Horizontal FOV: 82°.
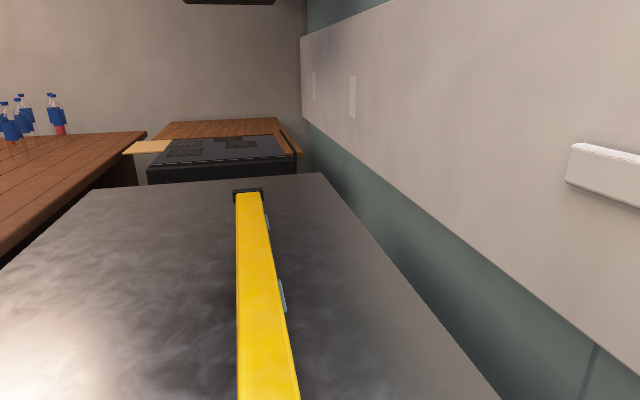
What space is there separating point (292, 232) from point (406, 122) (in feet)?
1.827

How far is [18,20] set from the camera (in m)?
2.635

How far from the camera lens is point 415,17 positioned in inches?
43.88

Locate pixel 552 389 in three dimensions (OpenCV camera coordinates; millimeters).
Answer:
(507, 414, 807)

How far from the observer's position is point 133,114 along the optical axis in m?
2.997

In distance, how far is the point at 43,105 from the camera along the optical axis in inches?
111.94

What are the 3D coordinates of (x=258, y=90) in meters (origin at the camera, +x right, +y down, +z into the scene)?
(-0.522, -0.930, 3.139)

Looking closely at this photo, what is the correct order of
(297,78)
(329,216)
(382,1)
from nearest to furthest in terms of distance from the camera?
(329,216) → (382,1) → (297,78)

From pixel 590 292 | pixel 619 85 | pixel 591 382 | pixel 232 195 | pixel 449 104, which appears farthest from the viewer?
pixel 232 195

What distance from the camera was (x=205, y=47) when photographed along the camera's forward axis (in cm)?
294.4

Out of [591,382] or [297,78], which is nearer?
[591,382]

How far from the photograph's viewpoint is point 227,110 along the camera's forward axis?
314.0 centimetres

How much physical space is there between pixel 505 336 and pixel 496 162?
0.459m

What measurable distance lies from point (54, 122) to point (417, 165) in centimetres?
236.6

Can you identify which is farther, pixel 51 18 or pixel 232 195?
pixel 51 18

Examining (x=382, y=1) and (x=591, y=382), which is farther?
(x=382, y=1)

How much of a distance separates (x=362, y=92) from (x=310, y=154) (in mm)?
1801

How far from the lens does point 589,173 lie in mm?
576

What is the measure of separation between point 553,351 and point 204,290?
29.57 inches

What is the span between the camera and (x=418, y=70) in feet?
3.692

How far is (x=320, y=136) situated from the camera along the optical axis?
2938 millimetres

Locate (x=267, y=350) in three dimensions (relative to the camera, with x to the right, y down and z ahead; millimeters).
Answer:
(-77, 221, 542)

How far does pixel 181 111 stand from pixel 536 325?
2949 millimetres
